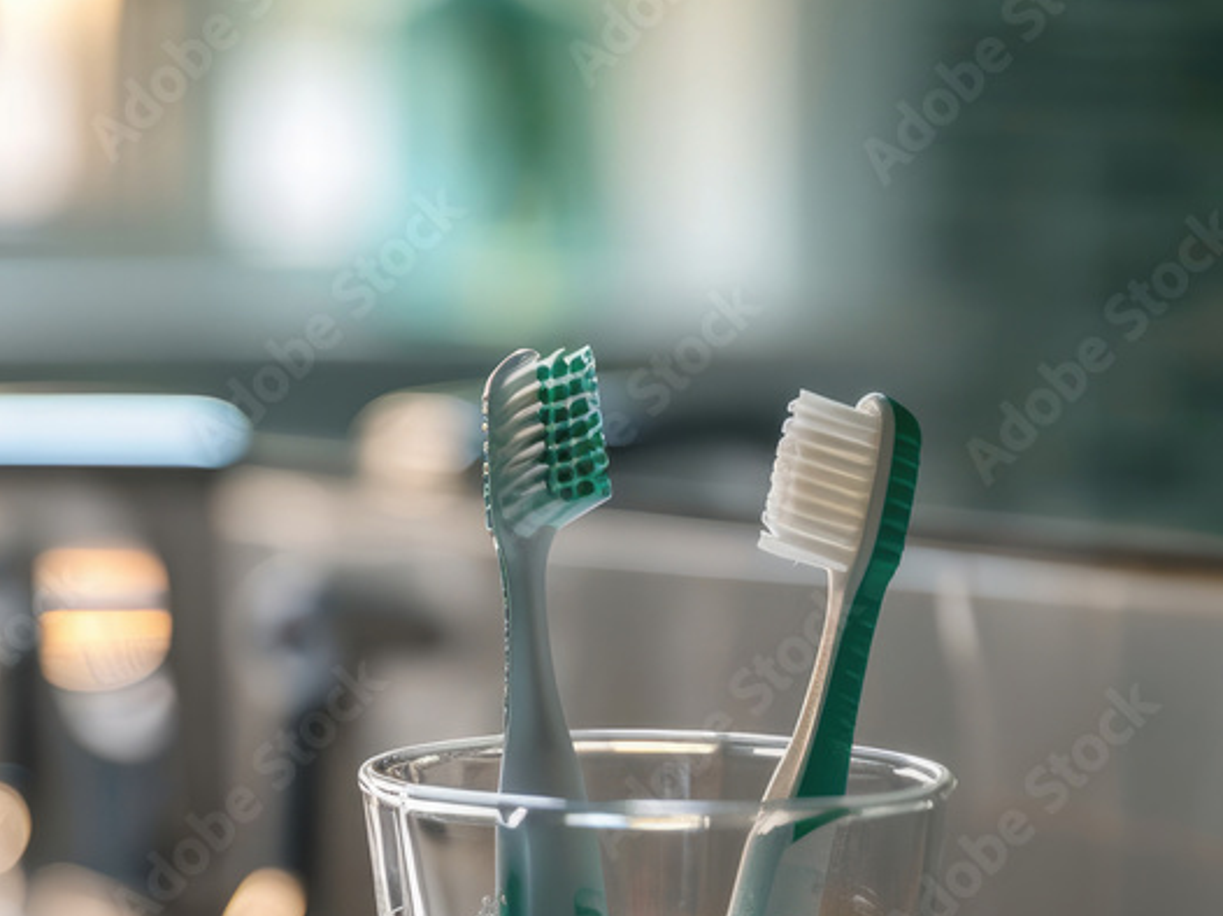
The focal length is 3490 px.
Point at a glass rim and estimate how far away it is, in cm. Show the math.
Location: (647, 810)
Opposite edges: (359, 777), (954, 786)
Size in the image = √((954 - 359)² + (786 - 777)²) = 595 px
Actual size ≈ 8.8 cm
Distance = focal length · actual size / size in the image = 3490 · 8.8 / 595 = 51.6 cm
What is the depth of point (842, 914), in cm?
51.4
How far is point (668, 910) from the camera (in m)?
0.525
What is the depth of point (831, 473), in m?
0.516
